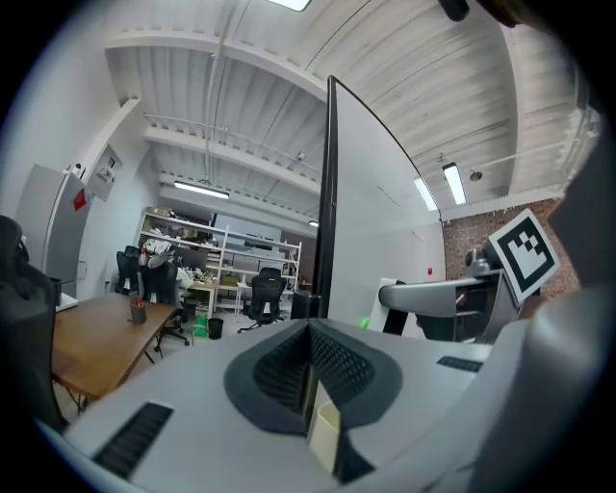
Compute the depth of point [261, 225] in camera coordinates.

about 542 cm

Taking depth into account, what's the distance between point [337, 317] and point [345, 135]?

about 33 cm

depth from camera for point [423, 173]

about 230 cm

How far away from the viewer does point [337, 317] sit?

about 18 cm

Out of point [193, 271] and point [345, 135], which is closer in?

point [345, 135]

Estimate the distance between the camera and point [183, 162].

about 245 cm

how far is it point [397, 219] to point [261, 225]

about 554 cm

How far away from the viewer does point [397, 219] sit?

about 33 cm

